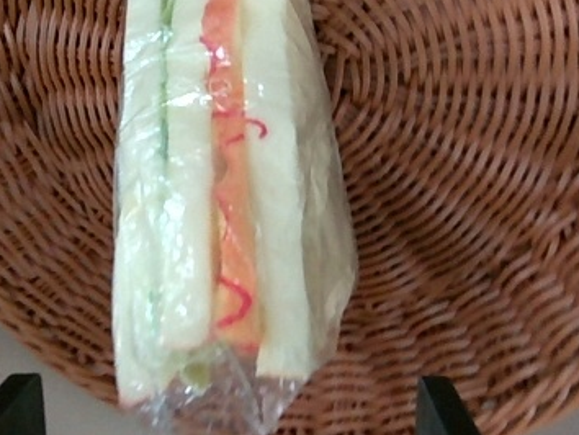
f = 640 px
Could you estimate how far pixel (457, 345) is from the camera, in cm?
24.9 centimeters
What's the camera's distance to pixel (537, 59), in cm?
21.4 centimeters
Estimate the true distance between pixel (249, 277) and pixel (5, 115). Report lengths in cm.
15.5 centimeters
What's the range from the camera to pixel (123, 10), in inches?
9.0 inches
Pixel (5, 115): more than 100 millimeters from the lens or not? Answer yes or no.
yes
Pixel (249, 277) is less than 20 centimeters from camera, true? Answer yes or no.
yes
